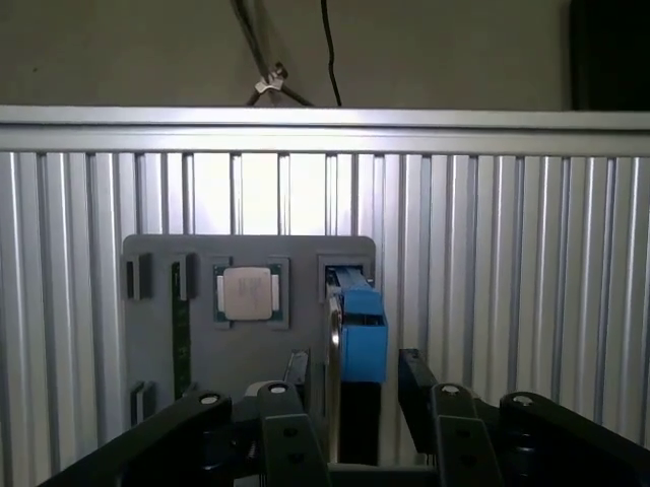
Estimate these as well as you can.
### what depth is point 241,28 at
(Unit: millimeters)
1105

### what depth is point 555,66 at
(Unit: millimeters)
1126

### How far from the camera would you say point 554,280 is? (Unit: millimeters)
345

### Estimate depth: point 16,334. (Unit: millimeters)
335

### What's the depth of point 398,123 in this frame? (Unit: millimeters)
330

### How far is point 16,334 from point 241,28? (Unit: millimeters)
1029

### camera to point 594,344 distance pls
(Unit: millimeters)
350

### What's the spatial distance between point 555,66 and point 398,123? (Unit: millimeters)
1073

